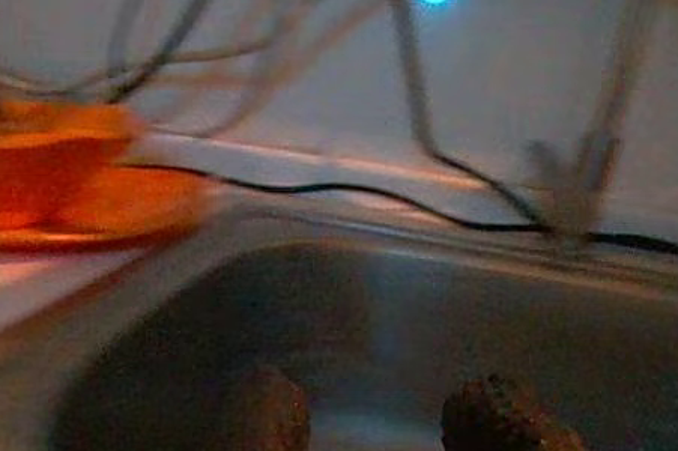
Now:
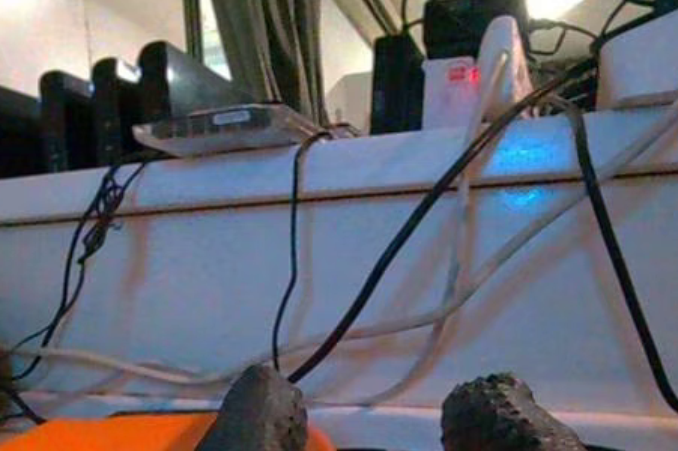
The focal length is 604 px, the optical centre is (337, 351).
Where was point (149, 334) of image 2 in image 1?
out of view
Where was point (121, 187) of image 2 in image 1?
out of view
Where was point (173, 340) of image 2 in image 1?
[16, 44]
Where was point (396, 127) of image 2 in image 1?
out of view
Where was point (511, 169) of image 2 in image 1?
out of view
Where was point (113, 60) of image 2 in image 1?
out of view
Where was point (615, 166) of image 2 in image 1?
out of view
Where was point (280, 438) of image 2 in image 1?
on the gripper
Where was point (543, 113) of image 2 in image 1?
out of view
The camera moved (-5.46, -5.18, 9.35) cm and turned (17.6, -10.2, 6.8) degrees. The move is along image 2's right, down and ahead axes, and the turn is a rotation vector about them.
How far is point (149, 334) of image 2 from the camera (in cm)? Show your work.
Same point in image 1: out of view, so can't triangulate
Estimated depth ≈ 51.7 cm
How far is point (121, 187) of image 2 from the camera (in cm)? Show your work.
Same point in image 1: out of view, so can't triangulate
Estimated depth ≈ 47.1 cm
